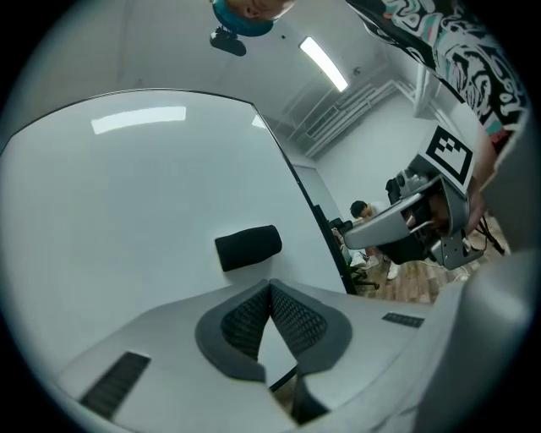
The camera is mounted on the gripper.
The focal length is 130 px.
The camera is separated from the spot at (303, 106) by 2437 mm.
The range from the camera to the eraser at (248, 247) is 188 mm.
The distance from the camera to the spot at (371, 205) is 1573 mm.
Between the spot at (379, 294) and the spot at (209, 242), the more distant from the lens is the spot at (379, 294).
The estimated distance from the eraser at (248, 247) to the spot at (275, 189) is 180 mm.
